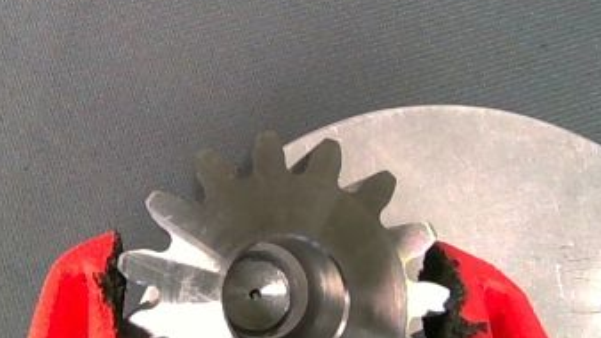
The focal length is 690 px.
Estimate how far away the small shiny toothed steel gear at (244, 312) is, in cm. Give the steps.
Physical size ≈ 3.5 cm
Edge pixels: (145, 330), (425, 282)
Apparent size = √((425 - 145)² + (330 - 282)²) = 284 px
Distance = focal length × physical size / apparent size = 690 × 3.5 / 284 = 8.5 cm
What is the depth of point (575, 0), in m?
0.153
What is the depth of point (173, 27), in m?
0.148
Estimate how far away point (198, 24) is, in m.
0.149
